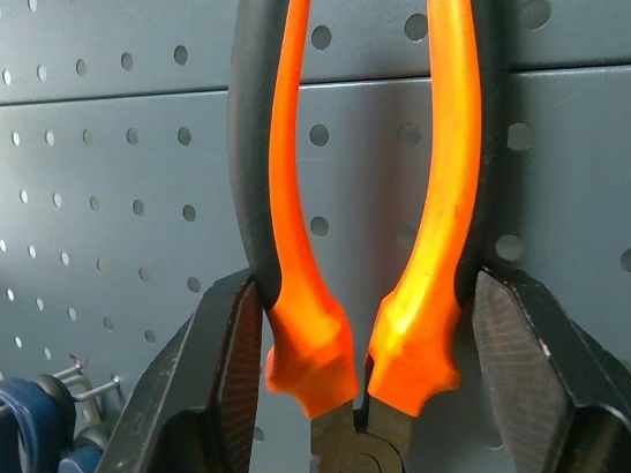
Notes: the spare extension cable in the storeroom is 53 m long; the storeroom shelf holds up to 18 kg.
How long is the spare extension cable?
53 m
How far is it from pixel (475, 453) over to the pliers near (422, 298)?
I'd say 0.049 metres.
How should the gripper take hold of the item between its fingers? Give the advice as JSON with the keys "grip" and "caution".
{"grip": "close the fingers evenly on the outer sides of both handles", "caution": "the handles may pivot together when squeezed, so keep a steady hold and clear any hook before pulling away"}
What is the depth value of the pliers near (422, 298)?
Around 0.086 metres.
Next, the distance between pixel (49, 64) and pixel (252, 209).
Looks like 0.133 metres.
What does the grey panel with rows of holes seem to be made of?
Painted metal
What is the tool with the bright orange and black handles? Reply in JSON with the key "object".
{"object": "pliers"}
